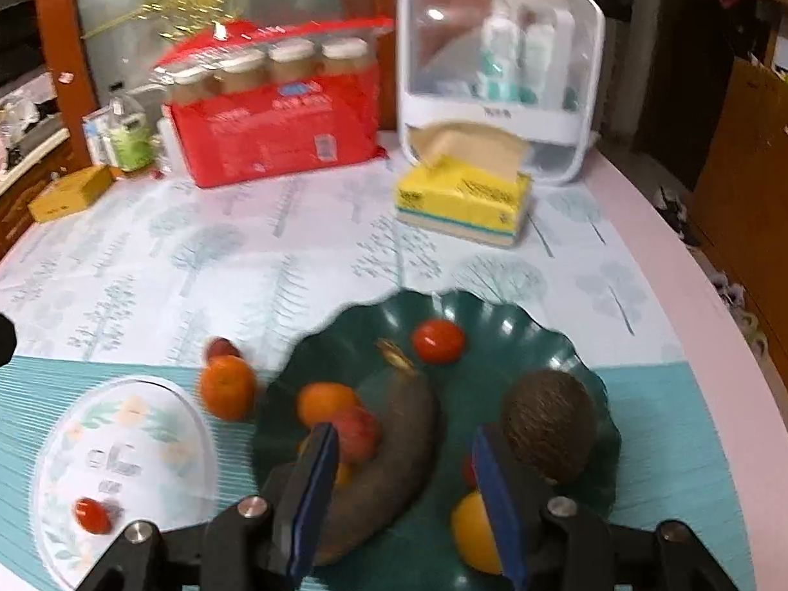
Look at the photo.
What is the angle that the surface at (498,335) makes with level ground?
28°.

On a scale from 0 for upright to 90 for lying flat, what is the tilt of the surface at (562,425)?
67°.

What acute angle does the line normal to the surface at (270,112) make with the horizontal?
5°.

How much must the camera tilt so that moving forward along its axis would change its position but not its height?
44°.

